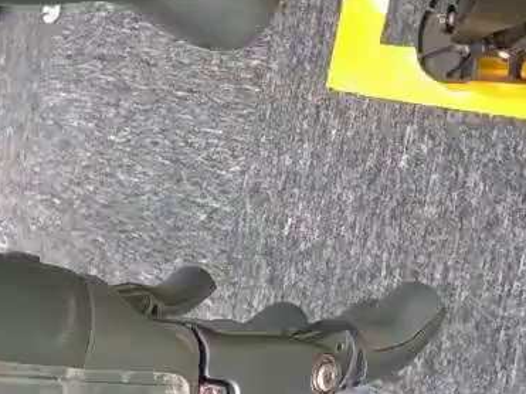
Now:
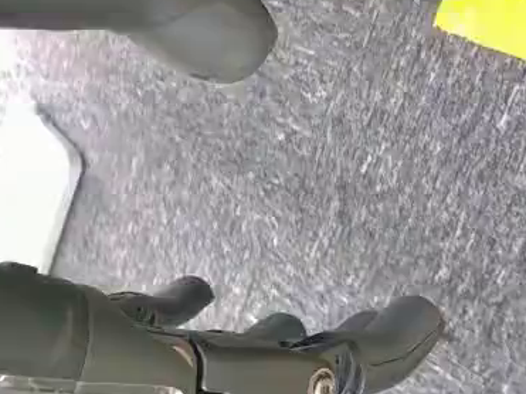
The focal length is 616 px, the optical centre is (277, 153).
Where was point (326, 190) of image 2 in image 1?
[254, 259]
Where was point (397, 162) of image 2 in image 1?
[316, 218]
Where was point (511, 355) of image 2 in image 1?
[454, 380]
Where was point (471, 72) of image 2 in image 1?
[367, 123]
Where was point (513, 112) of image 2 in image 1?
[411, 151]
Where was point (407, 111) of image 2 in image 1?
[317, 168]
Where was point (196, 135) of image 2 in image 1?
[118, 232]
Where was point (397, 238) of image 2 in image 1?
[328, 291]
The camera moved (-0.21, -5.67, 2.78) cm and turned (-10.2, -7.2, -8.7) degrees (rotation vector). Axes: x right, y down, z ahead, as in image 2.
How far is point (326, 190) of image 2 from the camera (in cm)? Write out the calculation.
Same point in image 1: (254, 259)
Lens distortion: small
Corrected for the turn = (254, 259) rotated by (10.2, 7.2, 8.7) degrees = (324, 150)
Disparity in y = 150 − 190 = -40 px
Pixels from centre = 150 − 153 = -3 px
Depth = (focal length × move down − pixels from centre × move ahead) ÷ disparity = (616 × (-5.67) − (-3) × 2.78) ÷ (-40) = (-3492.72 − (-8.34)) ÷ (-40) = -3484.38 ÷ (-40) = 87.1 cm
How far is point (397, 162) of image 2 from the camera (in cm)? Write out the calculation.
Same point in image 1: (316, 218)
Lens distortion: small
Corrected for the turn = (316, 218) rotated by (10.2, 7.2, 8.7) degrees = (392, 120)
Disparity in y = 120 − 162 = -42 px
Pixels from centre = 120 − 153 = -33 px
Depth = (focal length × move down − pixels from centre × move ahead) ÷ disparity = (616 × (-5.67) − (-33) × 2.78) ÷ (-42) = (-3492.72 − (-91.74)) ÷ (-42) = -3400.98 ÷ (-42) = 81.0 cm
